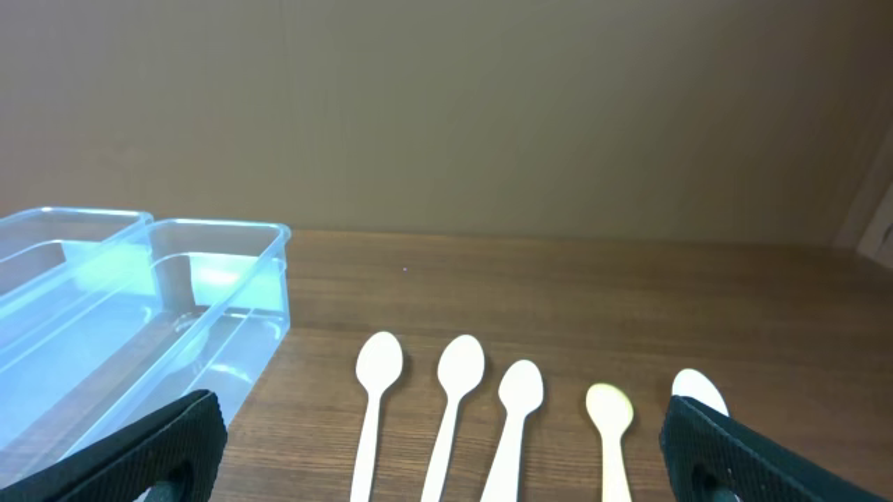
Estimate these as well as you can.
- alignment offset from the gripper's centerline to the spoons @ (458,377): Right by 11 mm / down by 171 mm
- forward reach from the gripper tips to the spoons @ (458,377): 214 mm
